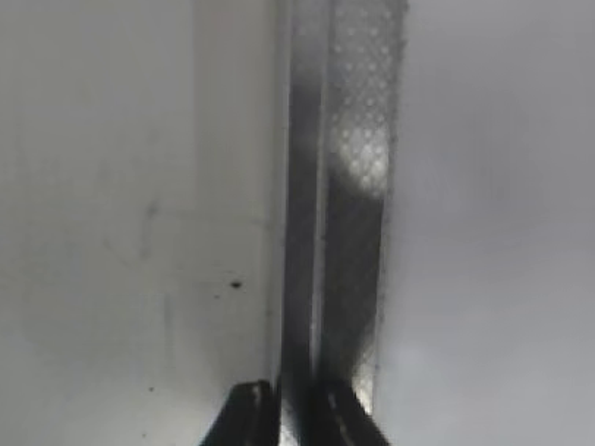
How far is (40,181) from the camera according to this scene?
4.20 inches

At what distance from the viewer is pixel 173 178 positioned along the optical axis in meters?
0.108

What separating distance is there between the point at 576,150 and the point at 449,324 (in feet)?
0.109

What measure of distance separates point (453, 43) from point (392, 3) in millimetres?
11

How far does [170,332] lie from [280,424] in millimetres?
23

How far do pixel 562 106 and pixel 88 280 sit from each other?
77 millimetres

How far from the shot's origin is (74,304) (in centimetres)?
11.3

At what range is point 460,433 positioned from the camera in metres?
0.124

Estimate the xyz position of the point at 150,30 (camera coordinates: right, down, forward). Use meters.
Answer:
(-0.021, -0.027, 0.102)

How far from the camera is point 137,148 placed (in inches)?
4.18

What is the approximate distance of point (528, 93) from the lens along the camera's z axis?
0.109m

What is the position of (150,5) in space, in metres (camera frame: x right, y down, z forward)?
(-0.021, -0.030, 0.101)

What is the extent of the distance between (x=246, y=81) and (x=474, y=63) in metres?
0.033

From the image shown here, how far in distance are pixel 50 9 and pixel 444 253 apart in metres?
0.068

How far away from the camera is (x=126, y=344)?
116mm

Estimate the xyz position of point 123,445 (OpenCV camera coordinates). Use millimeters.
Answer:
(-30, 38, 121)

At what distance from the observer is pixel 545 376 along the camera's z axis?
123 mm

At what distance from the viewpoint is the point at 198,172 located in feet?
0.353
